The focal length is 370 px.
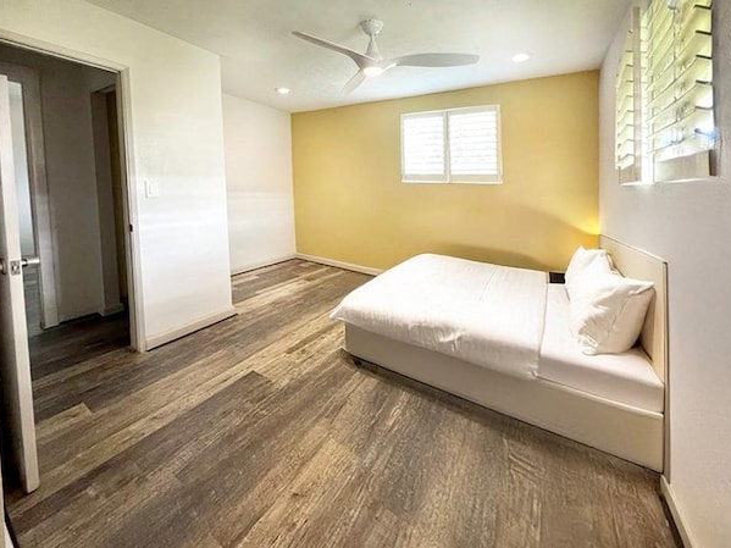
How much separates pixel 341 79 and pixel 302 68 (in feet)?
1.67

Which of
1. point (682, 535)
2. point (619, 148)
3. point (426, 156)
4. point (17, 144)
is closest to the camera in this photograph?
point (682, 535)

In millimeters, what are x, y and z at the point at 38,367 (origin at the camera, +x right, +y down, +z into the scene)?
(-2348, 676, 2727)

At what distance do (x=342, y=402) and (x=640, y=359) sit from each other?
63.1 inches

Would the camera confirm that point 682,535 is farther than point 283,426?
No

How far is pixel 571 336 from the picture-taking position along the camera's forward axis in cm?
207

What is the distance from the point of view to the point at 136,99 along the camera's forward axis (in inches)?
109

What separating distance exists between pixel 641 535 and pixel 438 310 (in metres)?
1.38

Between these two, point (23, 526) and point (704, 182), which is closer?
point (704, 182)

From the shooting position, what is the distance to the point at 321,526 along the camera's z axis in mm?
1440

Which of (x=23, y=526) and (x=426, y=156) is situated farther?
(x=426, y=156)

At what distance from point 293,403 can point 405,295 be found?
3.50ft

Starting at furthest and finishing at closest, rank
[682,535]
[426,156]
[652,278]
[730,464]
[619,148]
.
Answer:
1. [426,156]
2. [619,148]
3. [652,278]
4. [682,535]
5. [730,464]

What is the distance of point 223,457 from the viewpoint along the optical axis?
183cm

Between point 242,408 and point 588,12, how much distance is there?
3370 millimetres

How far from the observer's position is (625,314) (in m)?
1.82

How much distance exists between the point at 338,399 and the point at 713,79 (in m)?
2.20

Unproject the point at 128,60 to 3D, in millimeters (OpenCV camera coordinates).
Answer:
(-1688, -1526, 2694)

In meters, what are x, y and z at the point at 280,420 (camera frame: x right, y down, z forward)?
(-0.48, 0.82, 2.10)

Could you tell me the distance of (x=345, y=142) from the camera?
17.9 ft

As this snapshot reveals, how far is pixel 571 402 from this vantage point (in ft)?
6.04

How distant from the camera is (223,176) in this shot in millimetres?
3572

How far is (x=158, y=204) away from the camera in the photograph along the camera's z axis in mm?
3000
